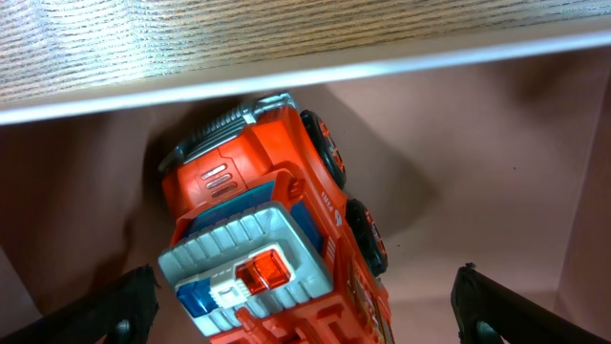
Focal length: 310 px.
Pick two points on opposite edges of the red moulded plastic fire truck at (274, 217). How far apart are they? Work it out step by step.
Real size ≈ 7.1 cm
Opposite edges: (177, 219), (371, 217)
Apparent size = √((371 - 177)² + (219 - 217)²) = 194 px
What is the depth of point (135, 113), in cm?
12.7
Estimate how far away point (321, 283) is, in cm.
7.8
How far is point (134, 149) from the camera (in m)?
0.130
